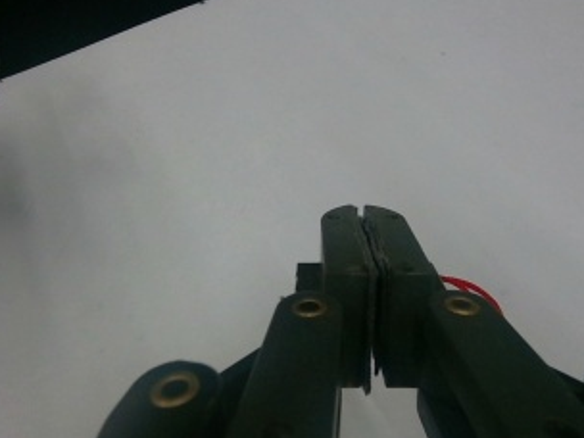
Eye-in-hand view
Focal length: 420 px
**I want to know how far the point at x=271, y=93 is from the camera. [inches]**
8in

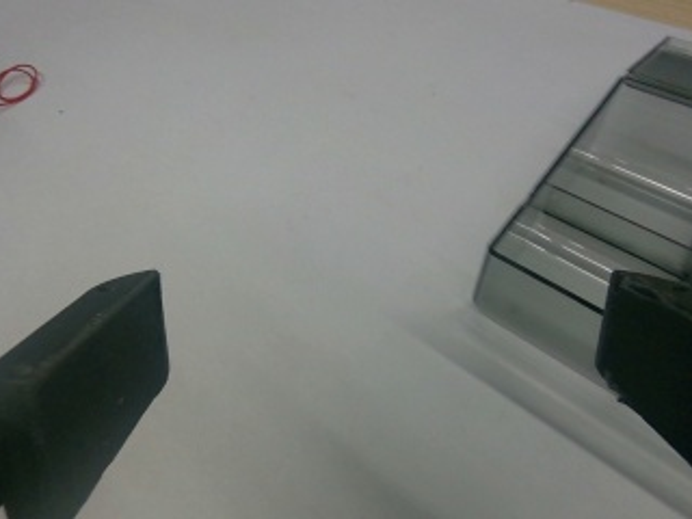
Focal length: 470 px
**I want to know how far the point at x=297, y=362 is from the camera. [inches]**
7in

